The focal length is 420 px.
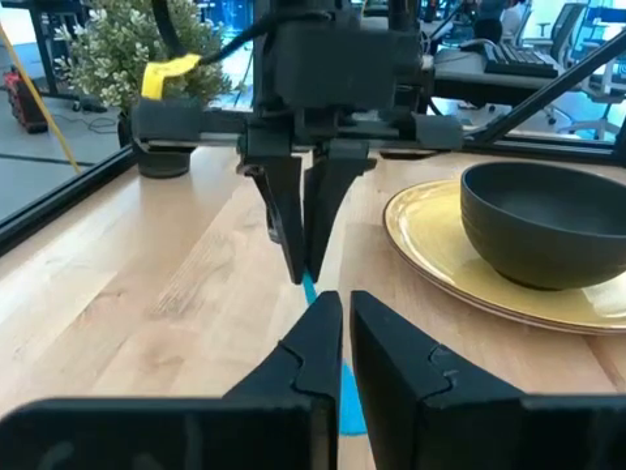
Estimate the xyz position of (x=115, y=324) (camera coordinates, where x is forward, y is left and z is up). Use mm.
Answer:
(307, 145, -66)

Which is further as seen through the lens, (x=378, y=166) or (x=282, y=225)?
(x=378, y=166)

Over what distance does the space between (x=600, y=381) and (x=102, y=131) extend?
3.426 meters

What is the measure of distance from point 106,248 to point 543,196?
1.355 ft

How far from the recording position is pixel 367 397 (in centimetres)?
8.7

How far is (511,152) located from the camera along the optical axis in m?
0.680

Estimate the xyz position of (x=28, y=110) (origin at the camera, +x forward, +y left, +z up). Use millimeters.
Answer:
(3108, 2128, 930)

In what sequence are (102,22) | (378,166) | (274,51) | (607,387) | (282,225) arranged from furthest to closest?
(378,166) → (102,22) → (607,387) → (282,225) → (274,51)

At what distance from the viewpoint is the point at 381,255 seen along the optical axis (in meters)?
0.404

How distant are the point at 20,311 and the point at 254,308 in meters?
0.177

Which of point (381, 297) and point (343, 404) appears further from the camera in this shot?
point (381, 297)

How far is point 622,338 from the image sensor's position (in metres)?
0.315

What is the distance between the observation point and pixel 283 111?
0.725 ft

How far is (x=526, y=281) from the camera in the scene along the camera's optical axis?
1.088ft

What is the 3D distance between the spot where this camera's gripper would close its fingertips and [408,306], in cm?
24.2

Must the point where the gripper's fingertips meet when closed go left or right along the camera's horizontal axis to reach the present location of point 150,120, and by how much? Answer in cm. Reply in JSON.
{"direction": "left", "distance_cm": 8.8}

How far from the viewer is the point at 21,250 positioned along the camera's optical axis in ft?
1.258

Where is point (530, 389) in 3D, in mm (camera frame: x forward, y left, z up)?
(271, -140, -100)

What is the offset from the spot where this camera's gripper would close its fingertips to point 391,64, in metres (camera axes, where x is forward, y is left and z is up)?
(0.068, -0.024, 0.091)

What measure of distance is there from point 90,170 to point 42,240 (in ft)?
0.446

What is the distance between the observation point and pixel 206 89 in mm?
477

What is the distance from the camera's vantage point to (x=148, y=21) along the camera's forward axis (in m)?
0.424

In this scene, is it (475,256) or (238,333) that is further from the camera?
(475,256)

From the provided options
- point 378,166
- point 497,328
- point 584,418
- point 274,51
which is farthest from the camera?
point 378,166

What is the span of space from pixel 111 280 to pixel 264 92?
0.227 m

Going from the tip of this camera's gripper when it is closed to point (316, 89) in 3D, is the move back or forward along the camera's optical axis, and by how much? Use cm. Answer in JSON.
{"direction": "forward", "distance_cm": 7.6}

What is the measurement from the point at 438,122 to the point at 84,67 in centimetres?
39.2
